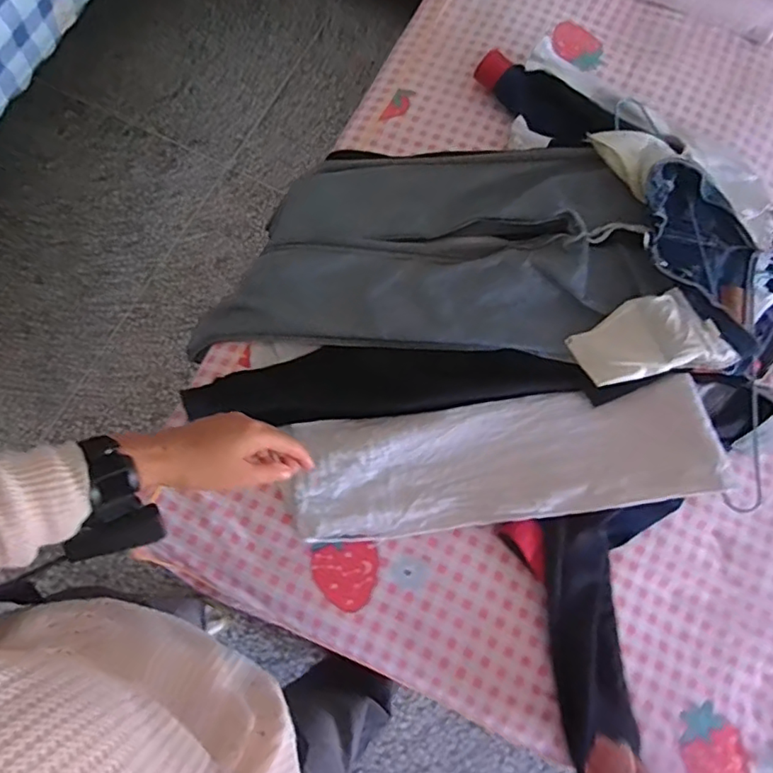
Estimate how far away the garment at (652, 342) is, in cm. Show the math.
Edges: (567, 347), (716, 327)
True size ≈ 23.6 cm
Size in the image = √((716 - 567)² + (347 - 327)²) = 150 px
Focal length ≈ 560 px
Depth = focal length × true size / size in the image = 560 × 23.6 / 150 = 88.1 cm
